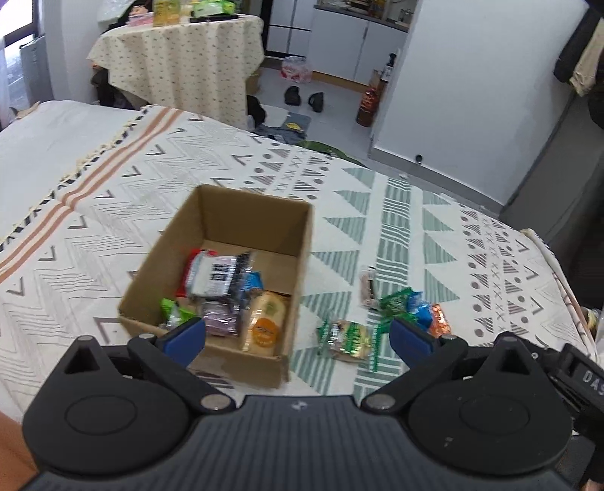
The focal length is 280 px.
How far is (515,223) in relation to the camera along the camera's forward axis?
1.253 metres

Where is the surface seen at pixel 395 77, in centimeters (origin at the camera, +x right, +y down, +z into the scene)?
(50.0, -88.9, 117.4)

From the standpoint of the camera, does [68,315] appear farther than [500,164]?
No

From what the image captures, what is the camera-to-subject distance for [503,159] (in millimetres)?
1199

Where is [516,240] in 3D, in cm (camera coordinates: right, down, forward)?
(51.4, -2.6, 51.1)

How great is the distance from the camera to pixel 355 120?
5.896 ft

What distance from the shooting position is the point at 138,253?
0.361 meters

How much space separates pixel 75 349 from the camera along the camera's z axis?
2.68 inches

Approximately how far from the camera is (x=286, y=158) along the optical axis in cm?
56.9

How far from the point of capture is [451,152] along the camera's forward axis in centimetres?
131.2

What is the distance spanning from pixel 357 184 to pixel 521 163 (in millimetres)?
1349

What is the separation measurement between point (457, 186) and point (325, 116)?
992 millimetres

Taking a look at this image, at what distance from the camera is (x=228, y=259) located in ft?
0.972

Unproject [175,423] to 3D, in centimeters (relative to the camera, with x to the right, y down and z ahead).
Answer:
(-2.7, 3.7, 4.8)

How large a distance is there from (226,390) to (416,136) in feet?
4.919

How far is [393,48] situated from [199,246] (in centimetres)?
248.6

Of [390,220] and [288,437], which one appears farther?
[390,220]

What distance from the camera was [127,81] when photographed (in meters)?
0.606

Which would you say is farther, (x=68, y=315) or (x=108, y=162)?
(x=108, y=162)

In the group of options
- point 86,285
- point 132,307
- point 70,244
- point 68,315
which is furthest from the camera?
point 70,244

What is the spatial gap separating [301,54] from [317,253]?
3.050 m

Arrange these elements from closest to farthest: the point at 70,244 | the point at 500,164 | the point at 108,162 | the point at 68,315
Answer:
1. the point at 68,315
2. the point at 70,244
3. the point at 108,162
4. the point at 500,164

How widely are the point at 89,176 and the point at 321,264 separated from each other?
51.0 centimetres
